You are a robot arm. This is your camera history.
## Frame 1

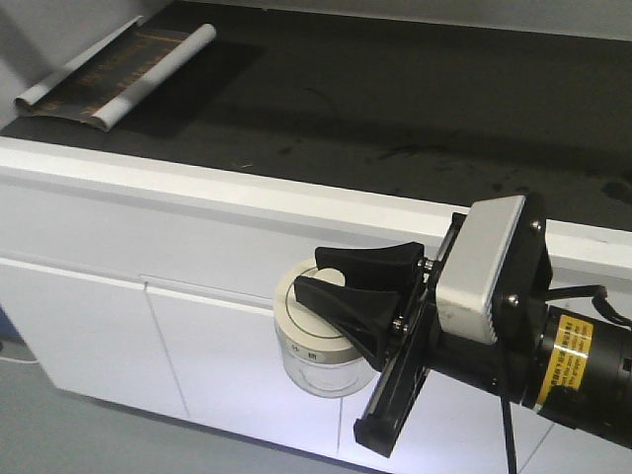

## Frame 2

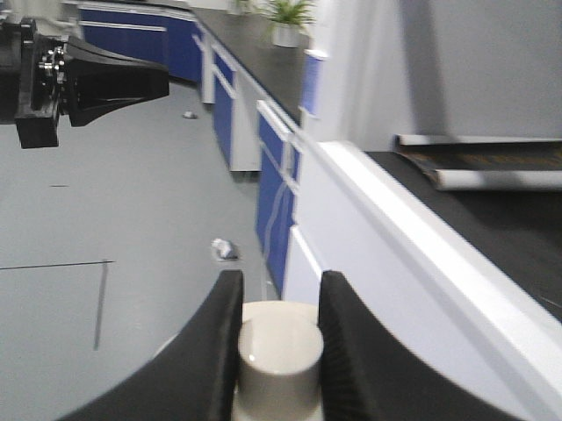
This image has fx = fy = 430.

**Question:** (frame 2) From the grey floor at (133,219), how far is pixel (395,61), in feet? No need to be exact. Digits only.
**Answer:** 5

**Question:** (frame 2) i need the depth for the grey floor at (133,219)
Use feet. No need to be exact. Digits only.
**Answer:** 7

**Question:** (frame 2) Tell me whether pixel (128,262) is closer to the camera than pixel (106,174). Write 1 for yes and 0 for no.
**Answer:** 1

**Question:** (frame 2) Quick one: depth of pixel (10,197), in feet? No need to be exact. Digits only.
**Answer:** 7

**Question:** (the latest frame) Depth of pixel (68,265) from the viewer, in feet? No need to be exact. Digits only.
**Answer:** 6

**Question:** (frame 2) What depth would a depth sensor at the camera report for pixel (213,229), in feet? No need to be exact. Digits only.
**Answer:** 7

